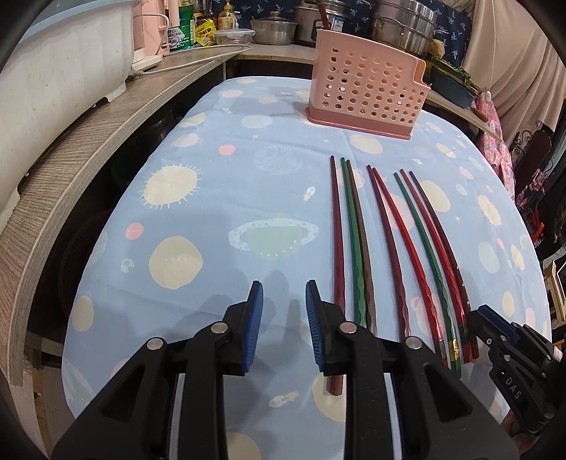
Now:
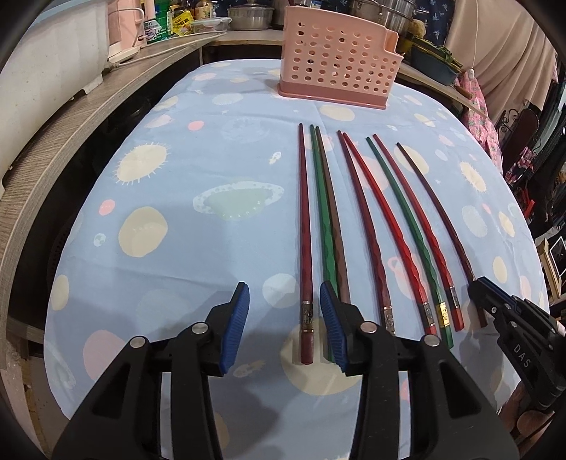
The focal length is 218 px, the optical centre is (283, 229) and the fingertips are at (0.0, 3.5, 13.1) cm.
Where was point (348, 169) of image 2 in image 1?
[378, 208]
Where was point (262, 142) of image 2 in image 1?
[295, 175]
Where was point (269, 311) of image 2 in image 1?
[304, 347]
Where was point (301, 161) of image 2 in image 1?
[334, 198]
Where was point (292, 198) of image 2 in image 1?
[327, 239]
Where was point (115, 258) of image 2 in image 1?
[146, 286]
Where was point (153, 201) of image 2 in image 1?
[186, 231]
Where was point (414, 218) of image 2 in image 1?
[435, 257]
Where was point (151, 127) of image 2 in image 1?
[178, 147]
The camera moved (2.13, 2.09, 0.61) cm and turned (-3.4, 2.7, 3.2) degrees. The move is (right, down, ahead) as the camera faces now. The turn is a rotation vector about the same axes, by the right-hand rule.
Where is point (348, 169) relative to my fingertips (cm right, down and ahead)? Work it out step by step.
Same point in image 1: (378, 208)
Lens distortion: too large to triangulate
Estimated depth ≈ 20.5 cm
Right of the camera ≈ 6.4 cm
Down from the camera ≈ -6.0 cm
From the fingertips = (right, down, depth) - fingertips = (6.4, -6.0, 20.5) - (0.0, 3.5, 13.1) = (6.4, -9.5, 7.4) cm
Between the fingers? no
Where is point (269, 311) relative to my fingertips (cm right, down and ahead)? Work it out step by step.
Same point in image 1: (304, 347)
Lens distortion: too large to triangulate
Estimated depth ≈ 13.1 cm
Right of the camera ≈ -0.9 cm
Down from the camera ≈ 5.2 cm
From the fingertips = (right, down, depth) - fingertips = (-0.9, 5.2, 13.1) - (0.0, 3.5, 13.1) = (-0.9, 1.7, 0.0) cm
Between the fingers? maybe
